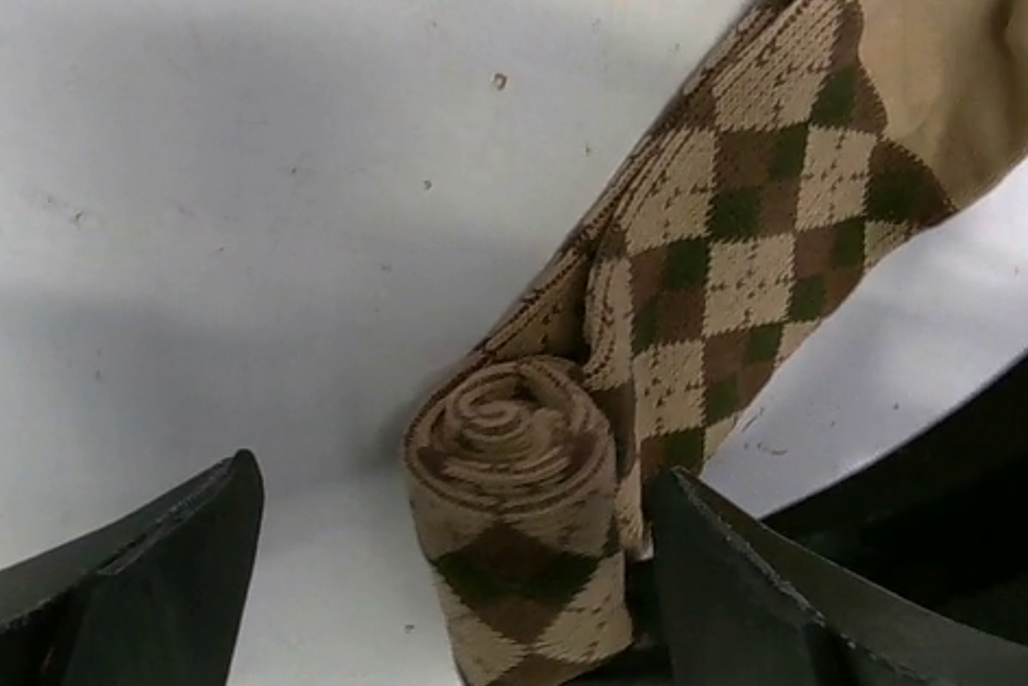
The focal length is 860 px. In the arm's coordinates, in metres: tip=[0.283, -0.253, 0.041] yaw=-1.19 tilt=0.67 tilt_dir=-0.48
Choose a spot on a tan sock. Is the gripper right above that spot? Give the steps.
Tan sock: at (887, 81)
Going straight down, the gripper lands at: (421, 446)
Gap right in the picture: about 0.119 m
Gap up in the picture: about 0.058 m
Picture right, in the arm's axes = (cos(yaw), sin(yaw)) = (cos(-1.19), sin(-1.19)) = (0.372, -0.928)
Picture up, in the arm's axes = (-sin(yaw), cos(yaw)) = (0.928, 0.372)
Move = gap right * picture right + gap up * picture up = 0.119 * (0.372, -0.928) + 0.058 * (0.928, 0.372) = (0.098, -0.089) m
Target = tip + move = (0.283, -0.253) + (0.098, -0.089) = (0.381, -0.342) m
Distance to move = sqrt(0.098^2 + (-0.089)^2) = 0.132 m
Lined up (within 0.02 m)? 0.132 >= 0.02, so no
